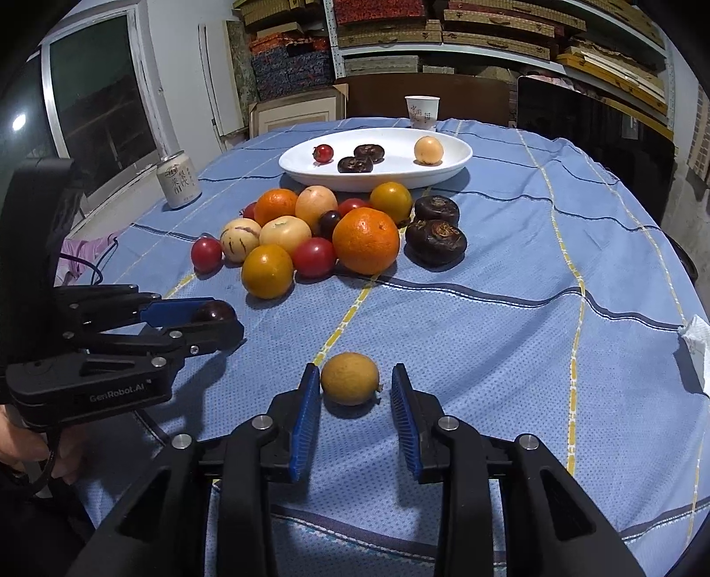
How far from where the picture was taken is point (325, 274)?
0.660ft

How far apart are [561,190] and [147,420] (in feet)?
1.579

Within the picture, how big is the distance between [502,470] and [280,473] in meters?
0.063

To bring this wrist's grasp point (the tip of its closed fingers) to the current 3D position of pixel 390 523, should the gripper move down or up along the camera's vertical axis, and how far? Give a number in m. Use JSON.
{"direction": "down", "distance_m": 0.054}

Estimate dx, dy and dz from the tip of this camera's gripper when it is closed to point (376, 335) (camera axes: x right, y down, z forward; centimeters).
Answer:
(1.0, -1.7, 3.1)

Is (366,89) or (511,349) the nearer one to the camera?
(511,349)

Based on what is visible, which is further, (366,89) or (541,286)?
(366,89)

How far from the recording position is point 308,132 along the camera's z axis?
586 millimetres

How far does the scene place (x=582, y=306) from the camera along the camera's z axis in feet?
0.451

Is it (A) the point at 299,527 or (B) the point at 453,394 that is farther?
(B) the point at 453,394

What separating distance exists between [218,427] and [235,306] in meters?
0.094

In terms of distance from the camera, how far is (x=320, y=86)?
1212mm

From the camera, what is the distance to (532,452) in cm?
5.6

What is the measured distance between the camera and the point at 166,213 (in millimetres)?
364

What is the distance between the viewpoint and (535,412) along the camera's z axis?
108 millimetres

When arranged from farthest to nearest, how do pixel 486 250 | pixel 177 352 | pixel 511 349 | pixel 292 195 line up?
pixel 292 195 > pixel 486 250 > pixel 511 349 > pixel 177 352

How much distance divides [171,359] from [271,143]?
63.2cm

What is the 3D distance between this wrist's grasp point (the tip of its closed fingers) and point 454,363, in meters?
0.053

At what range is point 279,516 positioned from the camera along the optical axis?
0.291 feet

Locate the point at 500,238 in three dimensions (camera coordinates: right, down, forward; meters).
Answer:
(0.125, -0.056, 0.209)

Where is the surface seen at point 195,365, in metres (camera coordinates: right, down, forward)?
(-0.106, 0.042, 0.155)

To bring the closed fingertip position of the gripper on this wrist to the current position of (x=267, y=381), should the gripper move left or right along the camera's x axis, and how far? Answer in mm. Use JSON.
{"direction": "left", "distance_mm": 52}

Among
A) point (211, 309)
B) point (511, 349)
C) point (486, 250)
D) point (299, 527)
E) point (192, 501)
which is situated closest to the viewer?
point (192, 501)

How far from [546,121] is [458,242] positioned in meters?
1.257

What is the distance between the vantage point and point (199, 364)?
0.157 meters

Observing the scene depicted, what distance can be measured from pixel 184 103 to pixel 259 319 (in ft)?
5.176

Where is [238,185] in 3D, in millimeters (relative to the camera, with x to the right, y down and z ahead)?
(-187, -186, 377)
